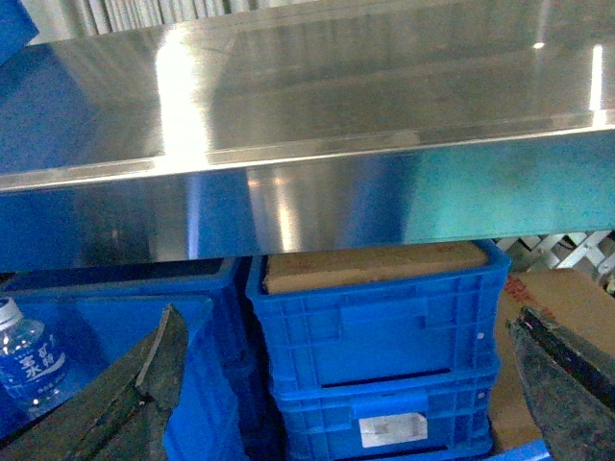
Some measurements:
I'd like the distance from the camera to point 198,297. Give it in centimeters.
47.3
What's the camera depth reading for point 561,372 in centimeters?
8.2
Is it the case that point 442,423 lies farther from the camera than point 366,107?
yep
